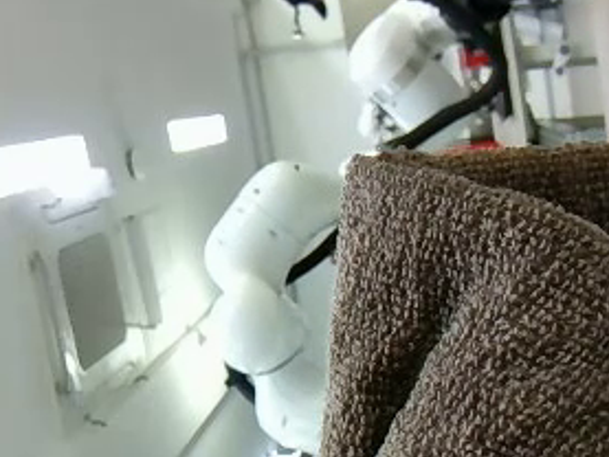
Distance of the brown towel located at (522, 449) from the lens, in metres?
About 0.109 m.
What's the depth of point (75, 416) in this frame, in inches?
Estimated at 121.7 in.
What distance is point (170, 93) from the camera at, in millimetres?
Looks like 4616 mm.
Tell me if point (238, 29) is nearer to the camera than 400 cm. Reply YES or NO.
NO
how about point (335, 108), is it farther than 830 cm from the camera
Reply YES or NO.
NO
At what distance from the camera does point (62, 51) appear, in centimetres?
346.5 cm or so.
